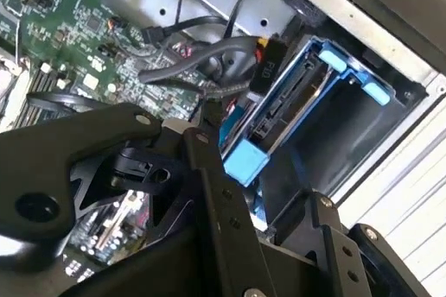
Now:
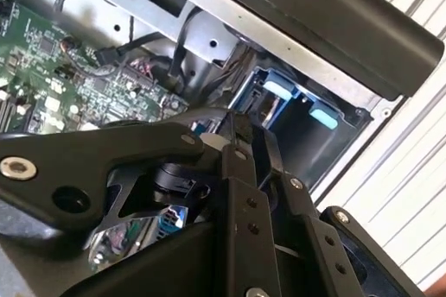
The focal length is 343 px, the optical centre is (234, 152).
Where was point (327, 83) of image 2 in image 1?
[385, 54]
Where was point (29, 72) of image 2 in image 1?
[73, 48]
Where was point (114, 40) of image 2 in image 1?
[159, 23]
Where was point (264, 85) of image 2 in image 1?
[320, 55]
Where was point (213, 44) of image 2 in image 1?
[264, 23]
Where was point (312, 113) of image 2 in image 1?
[364, 87]
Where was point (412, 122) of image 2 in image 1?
out of view
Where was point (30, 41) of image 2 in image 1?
[78, 18]
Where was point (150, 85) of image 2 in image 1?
[189, 70]
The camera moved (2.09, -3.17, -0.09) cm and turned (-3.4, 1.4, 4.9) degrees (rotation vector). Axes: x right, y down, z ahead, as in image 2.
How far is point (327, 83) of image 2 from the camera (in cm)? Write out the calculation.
Same point in image 1: (385, 54)
Lens distortion: small
Without the rotation = (385, 54) rotated by (3.4, -1.4, -4.9) degrees = (368, 20)
Shift in y = 20 − 83 = -63 px
Pixels from centre = 20 − 152 = -132 px
Depth = (focal length × move down − pixels from centre × move ahead) ÷ shift = (343 × (-3.17) − (-132) × (-0.09)) ÷ (-63) = (-1087.31 − 11.88) ÷ (-63) = -1099.19 ÷ (-63) = 17.4 cm
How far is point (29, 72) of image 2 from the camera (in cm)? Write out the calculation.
Same point in image 1: (73, 48)
Lens distortion: small
Without the rotation = (73, 48) rotated by (3.4, -1.4, -4.9) degrees = (50, 39)
Shift in y = 39 − 72 = -33 px
Pixels from centre = 39 − 152 = -113 px
Depth = (focal length × move down − pixels from centre × move ahead) ÷ shift = (343 × (-3.17) − (-113) × (-0.09)) ÷ (-33) = (-1087.31 − 10.17) ÷ (-33) = -1097.48 ÷ (-33) = 33.3 cm
